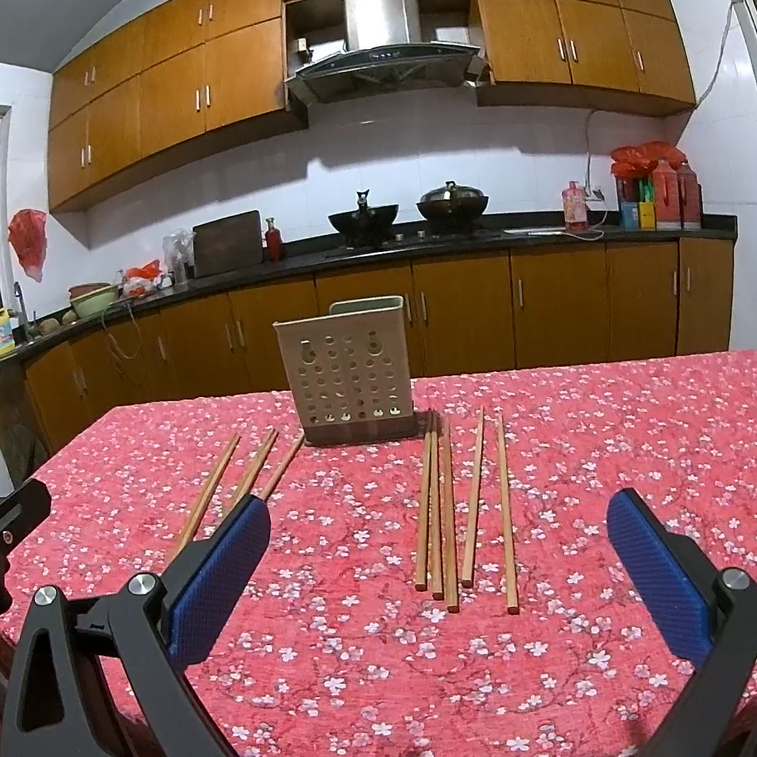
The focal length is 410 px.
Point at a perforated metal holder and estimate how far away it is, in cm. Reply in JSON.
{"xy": [347, 368], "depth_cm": 41.1}
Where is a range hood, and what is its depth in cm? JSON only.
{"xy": [387, 56], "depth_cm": 129.9}
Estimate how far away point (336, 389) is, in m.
0.419
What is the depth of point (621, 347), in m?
1.670
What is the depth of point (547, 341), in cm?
164.2
